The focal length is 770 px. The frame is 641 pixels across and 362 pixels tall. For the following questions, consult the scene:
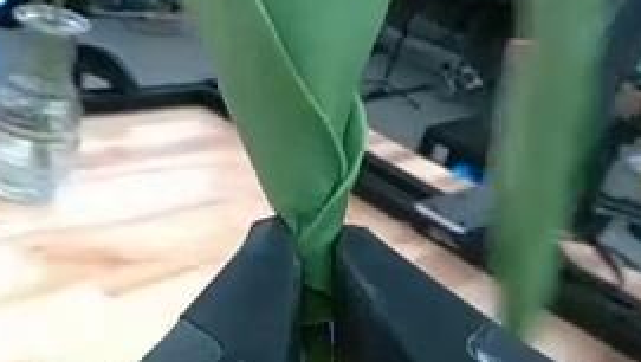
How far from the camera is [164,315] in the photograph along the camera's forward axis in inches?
18.69

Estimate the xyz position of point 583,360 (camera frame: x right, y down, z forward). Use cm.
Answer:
(19.0, 13.1, 59.2)

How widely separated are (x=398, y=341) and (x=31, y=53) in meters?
0.494

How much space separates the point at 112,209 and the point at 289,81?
49.5 cm

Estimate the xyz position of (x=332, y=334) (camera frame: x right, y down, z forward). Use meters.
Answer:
(0.001, 0.019, 0.099)

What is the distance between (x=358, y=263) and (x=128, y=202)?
0.525 metres

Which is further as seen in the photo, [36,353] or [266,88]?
[36,353]

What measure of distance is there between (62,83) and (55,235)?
0.107 m

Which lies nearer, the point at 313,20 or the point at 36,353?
the point at 313,20

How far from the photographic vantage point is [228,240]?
23.20 inches

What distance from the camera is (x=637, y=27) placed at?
2.008 feet

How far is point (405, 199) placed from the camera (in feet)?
2.388

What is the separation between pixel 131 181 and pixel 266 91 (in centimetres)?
53.8

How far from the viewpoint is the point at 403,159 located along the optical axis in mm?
861

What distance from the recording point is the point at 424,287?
0.087m

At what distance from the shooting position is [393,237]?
685mm

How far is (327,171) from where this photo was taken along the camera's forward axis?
10.6 centimetres

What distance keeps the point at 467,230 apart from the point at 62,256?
1.169ft

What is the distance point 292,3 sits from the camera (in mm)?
105

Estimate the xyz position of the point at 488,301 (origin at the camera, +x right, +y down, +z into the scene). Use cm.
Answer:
(13.0, 9.4, 63.0)
